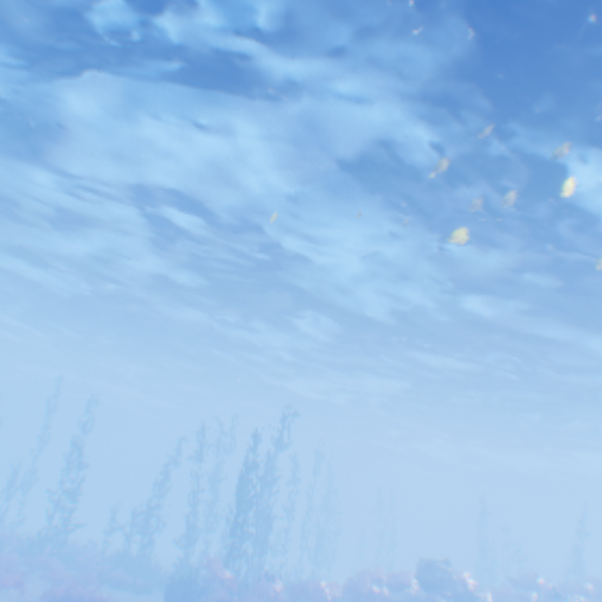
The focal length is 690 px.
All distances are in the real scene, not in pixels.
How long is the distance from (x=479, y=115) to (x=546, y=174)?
2887 mm

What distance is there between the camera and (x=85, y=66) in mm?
16054

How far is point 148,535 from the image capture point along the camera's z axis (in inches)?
1260

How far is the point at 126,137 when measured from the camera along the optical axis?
19.1 m

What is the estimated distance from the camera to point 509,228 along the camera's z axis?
65.4 ft

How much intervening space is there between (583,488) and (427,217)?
62.7m

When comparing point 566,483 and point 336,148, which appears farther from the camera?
point 566,483

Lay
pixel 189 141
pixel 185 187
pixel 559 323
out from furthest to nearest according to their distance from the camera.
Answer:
pixel 559 323, pixel 185 187, pixel 189 141

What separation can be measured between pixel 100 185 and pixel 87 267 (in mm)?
10467

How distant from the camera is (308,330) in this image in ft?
116

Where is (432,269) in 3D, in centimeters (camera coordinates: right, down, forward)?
(454, -121, 2417)

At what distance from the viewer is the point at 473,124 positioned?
1533 centimetres

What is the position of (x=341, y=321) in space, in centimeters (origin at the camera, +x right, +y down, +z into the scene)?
(185, 80, 3263)

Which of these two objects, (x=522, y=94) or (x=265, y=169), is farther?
(x=265, y=169)

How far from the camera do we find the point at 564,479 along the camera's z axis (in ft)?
230

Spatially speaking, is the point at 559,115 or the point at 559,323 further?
the point at 559,323

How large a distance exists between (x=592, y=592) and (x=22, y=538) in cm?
2612

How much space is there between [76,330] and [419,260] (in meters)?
31.0

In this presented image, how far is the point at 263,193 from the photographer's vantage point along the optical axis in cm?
2094

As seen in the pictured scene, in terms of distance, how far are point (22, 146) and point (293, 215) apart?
869 cm

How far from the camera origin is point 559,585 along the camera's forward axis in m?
30.8

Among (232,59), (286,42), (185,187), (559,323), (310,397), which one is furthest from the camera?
(310,397)

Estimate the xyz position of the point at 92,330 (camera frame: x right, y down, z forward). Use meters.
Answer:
(-14.04, 1.74, 46.57)
